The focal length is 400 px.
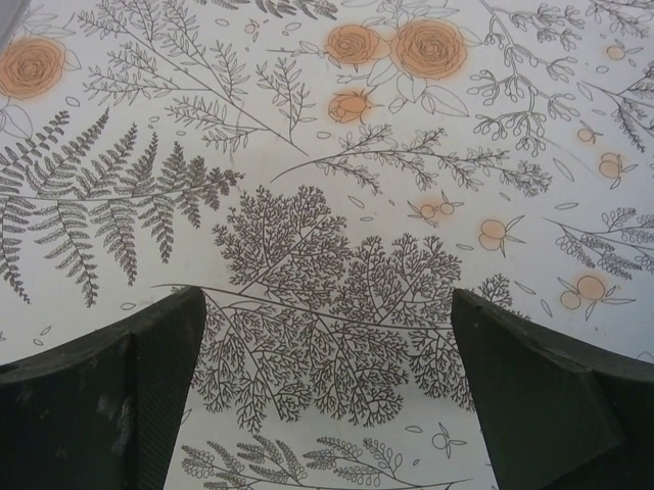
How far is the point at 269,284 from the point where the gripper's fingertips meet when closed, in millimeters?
38

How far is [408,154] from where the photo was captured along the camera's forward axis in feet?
0.639

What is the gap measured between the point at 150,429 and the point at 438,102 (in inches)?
7.40

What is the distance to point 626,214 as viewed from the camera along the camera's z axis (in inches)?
7.21

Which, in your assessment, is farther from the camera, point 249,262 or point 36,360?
point 249,262

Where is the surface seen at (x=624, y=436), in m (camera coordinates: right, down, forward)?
(0.051, 0.032, 0.067)

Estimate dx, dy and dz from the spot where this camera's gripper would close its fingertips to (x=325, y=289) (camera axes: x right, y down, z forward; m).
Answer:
(0.000, 0.000, 0.028)

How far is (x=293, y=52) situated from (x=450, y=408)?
0.625 feet

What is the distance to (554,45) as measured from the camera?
211mm

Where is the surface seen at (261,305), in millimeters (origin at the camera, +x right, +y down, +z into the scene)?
(-27, 26, 176)

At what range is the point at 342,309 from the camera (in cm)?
17.4

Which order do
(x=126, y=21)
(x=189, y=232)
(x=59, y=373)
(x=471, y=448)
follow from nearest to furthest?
(x=59, y=373)
(x=471, y=448)
(x=189, y=232)
(x=126, y=21)

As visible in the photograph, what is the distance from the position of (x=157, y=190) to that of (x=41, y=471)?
0.484 ft

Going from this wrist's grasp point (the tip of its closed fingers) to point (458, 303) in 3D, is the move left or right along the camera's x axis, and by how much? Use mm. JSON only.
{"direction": "right", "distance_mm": 48}

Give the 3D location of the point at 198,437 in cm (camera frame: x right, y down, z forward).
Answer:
(-5.0, 7.8, 16.1)

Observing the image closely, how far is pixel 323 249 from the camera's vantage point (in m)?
0.182

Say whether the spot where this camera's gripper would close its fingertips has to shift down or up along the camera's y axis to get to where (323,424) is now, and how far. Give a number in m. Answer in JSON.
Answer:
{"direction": "down", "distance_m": 0.053}

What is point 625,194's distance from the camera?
18.6cm

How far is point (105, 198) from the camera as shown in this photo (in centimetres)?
19.3

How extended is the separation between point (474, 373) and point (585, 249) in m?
0.094

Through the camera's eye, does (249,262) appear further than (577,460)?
Yes

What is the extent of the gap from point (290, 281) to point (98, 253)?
3.58 inches

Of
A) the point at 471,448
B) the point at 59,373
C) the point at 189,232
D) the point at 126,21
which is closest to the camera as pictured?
the point at 59,373

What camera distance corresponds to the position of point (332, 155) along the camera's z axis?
19.6 cm

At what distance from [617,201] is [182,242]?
20.4 cm

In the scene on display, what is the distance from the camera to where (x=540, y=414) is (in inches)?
3.60
